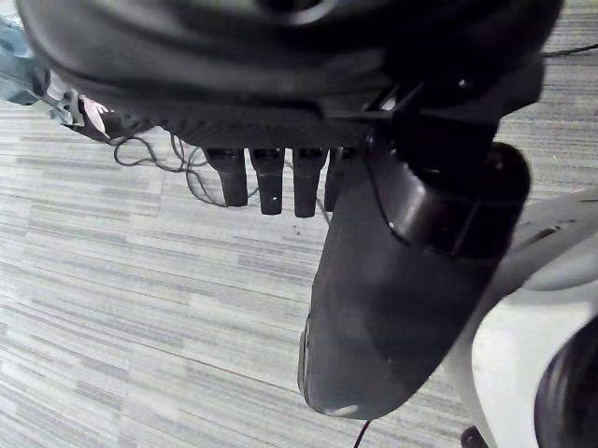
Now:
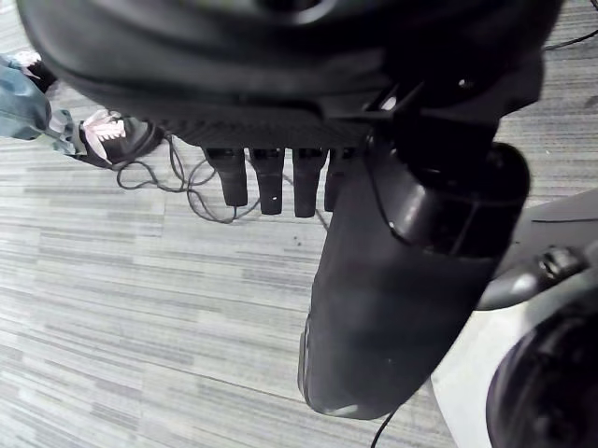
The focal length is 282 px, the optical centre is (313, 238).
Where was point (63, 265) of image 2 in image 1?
[53, 239]
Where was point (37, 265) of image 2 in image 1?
[26, 238]
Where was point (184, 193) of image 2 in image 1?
[183, 173]
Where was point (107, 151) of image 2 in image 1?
[106, 124]
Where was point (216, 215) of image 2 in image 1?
[215, 198]
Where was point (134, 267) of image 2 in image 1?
[126, 245]
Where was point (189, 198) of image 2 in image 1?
[188, 179]
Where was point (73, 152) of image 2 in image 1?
[70, 122]
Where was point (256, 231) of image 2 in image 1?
[255, 217]
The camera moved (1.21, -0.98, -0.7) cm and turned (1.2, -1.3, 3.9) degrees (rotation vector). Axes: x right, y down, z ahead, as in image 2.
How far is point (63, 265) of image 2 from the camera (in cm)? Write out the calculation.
Same point in image 1: (53, 239)
Lens distortion: small
Corrected for the turn = (53, 239) rotated by (-1.2, 1.3, -3.9) degrees = (65, 262)
Parallax in y = 262 - 265 = -3 px, too small to triangulate
Depth by eye ≈ 84.7 cm
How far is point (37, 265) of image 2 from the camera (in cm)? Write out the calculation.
Same point in image 1: (26, 238)
Lens distortion: small
Corrected for the turn = (26, 238) rotated by (-1.2, 1.3, -3.9) degrees = (39, 263)
Parallax in x = 39 - 37 = 2 px, too small to triangulate
Depth by eye ≈ 87.3 cm
